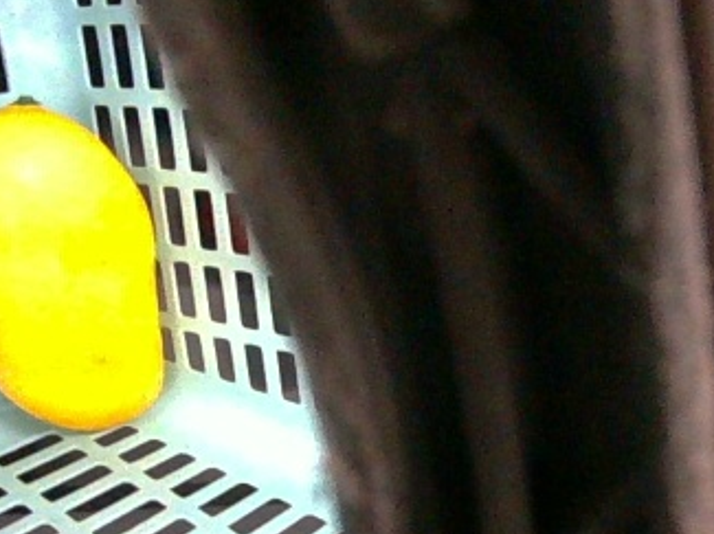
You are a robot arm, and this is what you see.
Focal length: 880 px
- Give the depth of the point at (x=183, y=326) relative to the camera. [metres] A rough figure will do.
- 0.33 meters.
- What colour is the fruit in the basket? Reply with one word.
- Yellow
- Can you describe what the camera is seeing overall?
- A smooth, rounded fruit rests in a pale plastic basket with rows of rectangular slots, and it is cut off by the left edge of the view. A large, dark, blurry object very close to the camera, probably part of the gripper, blocks most of the right side.
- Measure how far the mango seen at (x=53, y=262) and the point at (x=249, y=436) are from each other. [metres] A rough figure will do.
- 0.09 meters.
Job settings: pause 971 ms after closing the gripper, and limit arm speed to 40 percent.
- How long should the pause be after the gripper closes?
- 971 ms
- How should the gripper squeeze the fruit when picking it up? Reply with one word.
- Gently
